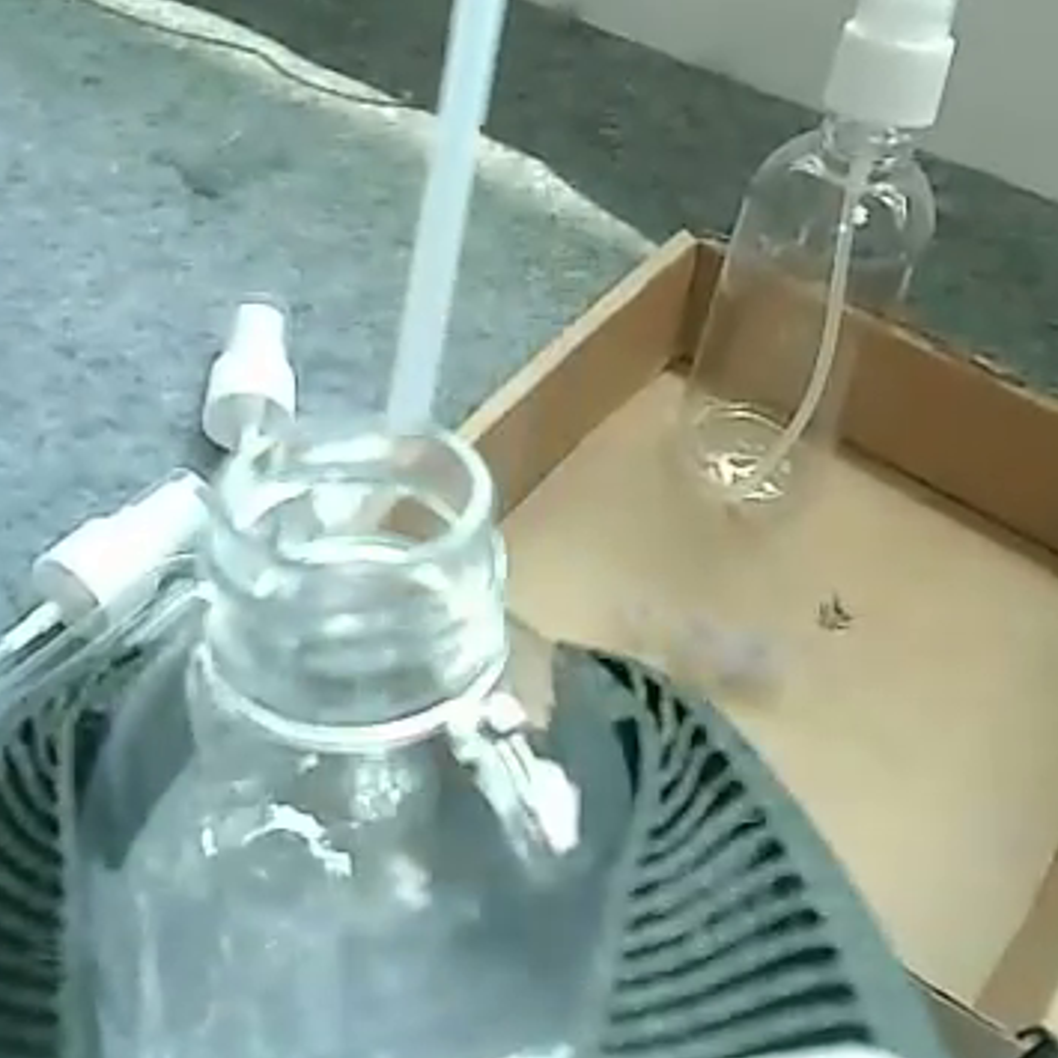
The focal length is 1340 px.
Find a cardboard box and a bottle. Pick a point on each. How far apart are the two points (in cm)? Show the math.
Cardboard box: at (1044, 567), depth ~ 33.3 cm
Bottle: at (832, 233), depth ~ 28.6 cm
Difference across the image ~ 10.1 cm
Depth difference = 33.3 - 28.6 = 4.7 cm
Straight-line distance = sqrt(difference across the image**2 + depth difference**2) = sqrt(10.1**2 + 4.7**2) = 11.1 cm
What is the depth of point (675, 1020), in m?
0.08
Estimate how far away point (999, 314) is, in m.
0.41
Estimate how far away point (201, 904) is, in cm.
9.7
